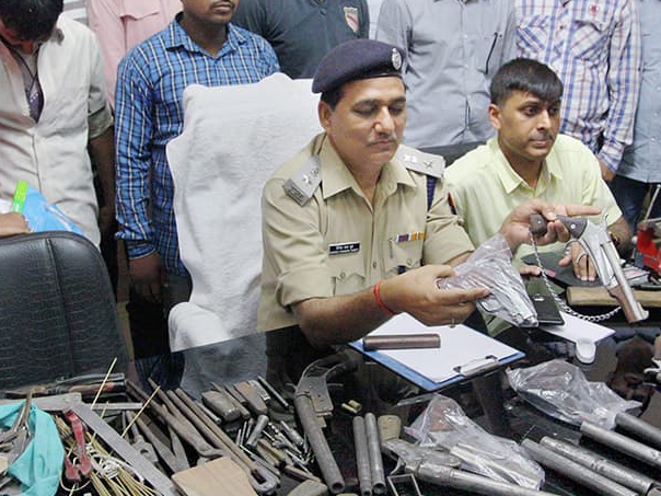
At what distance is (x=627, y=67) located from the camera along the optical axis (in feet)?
12.3

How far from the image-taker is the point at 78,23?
2987 mm

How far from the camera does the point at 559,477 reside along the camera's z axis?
1529 millimetres

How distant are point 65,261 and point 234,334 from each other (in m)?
0.64

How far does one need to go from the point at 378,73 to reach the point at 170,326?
3.22ft

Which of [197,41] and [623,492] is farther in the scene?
[197,41]

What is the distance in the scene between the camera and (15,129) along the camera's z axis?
9.21 feet

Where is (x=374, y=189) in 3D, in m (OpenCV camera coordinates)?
(0.13, -0.17, 2.39)

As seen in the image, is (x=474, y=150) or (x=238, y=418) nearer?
(x=238, y=418)

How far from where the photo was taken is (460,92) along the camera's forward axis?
367 cm

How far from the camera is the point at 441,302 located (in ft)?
5.88

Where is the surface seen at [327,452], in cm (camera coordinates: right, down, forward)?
(-1, 38, 155)

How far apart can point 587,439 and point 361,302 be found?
579 millimetres

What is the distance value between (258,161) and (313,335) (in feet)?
2.38

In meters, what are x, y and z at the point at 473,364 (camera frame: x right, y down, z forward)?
(0.33, 0.27, 1.91)

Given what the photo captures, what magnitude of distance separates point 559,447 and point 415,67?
7.96 feet

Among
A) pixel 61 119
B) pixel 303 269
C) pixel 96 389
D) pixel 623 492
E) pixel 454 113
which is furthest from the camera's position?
pixel 454 113

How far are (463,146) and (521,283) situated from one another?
58.0 inches

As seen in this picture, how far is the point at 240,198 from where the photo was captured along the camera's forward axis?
257 cm

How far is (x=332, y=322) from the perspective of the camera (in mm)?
2009

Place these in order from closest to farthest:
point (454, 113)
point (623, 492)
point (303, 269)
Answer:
point (623, 492) → point (303, 269) → point (454, 113)

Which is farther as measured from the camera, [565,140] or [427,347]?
[565,140]

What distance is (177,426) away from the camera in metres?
1.63
